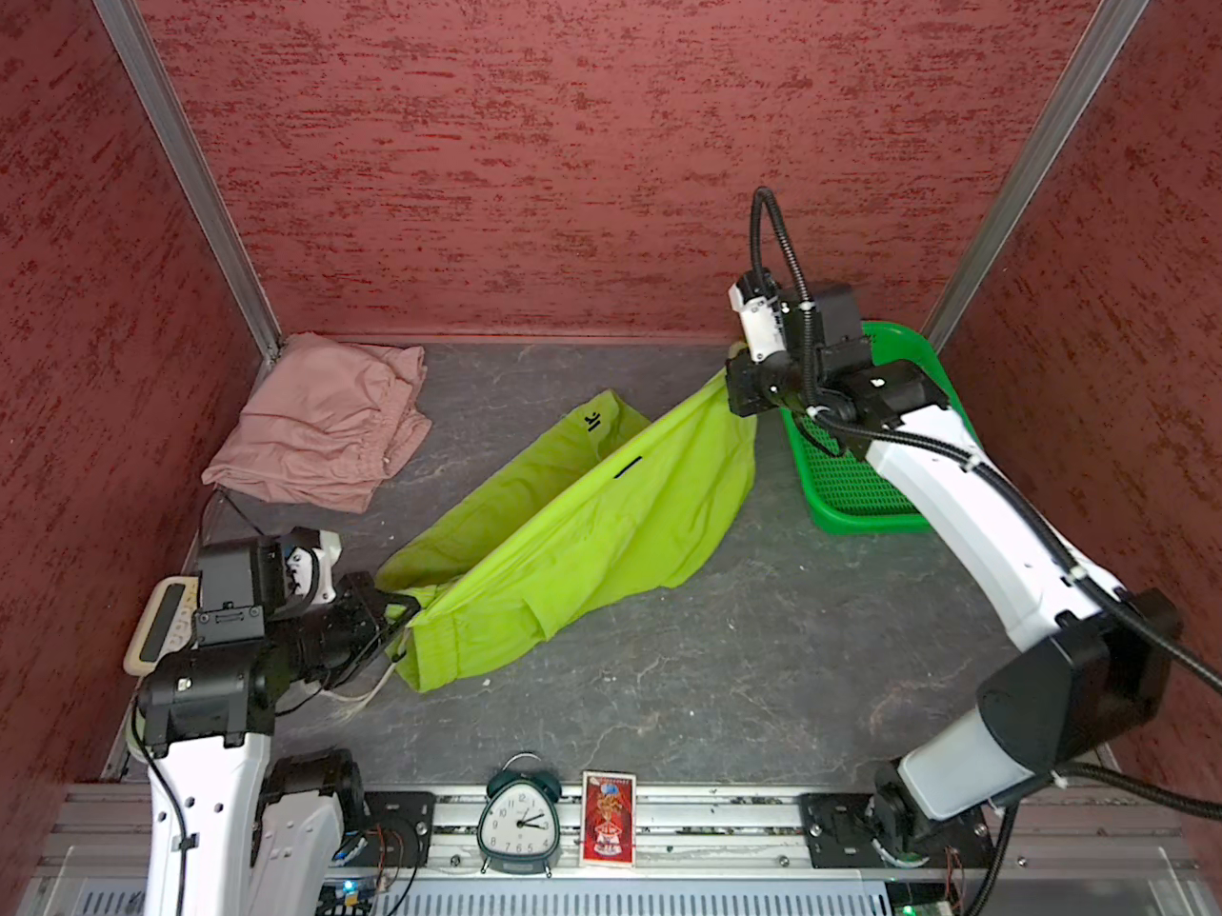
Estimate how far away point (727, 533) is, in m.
0.969
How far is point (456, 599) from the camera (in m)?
0.705
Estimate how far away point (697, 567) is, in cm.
94.9
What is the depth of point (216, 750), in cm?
45.1
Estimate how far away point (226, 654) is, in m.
0.484
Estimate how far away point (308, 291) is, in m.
1.194
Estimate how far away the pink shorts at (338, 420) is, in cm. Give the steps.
Real size ≈ 30.0 cm
Edge pixels: (248, 403), (429, 436)
Apparent size = √((429 - 248)² + (436 - 403)²) = 184 px
Focal length ≈ 690 px
Distance from the camera = focal length · real size / apparent size = 690 · 30.0 / 184 = 112.5 cm
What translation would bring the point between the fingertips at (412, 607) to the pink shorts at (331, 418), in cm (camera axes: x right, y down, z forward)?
-21.1, -19.1, 36.4
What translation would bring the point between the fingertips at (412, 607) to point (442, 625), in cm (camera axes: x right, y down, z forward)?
1.9, 4.0, 6.6
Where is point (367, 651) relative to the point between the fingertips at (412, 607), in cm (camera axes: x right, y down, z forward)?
-1.8, 1.1, -10.0
